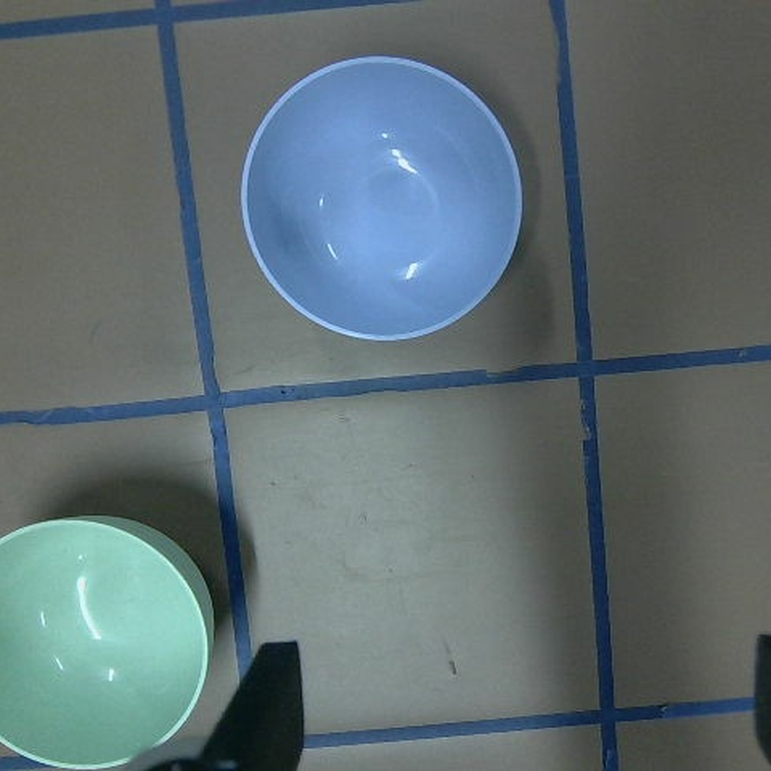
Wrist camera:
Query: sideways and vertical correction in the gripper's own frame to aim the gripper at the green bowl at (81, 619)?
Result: Left: 10.4 in; down: 5.1 in
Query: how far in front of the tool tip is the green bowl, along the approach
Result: 12.2 in
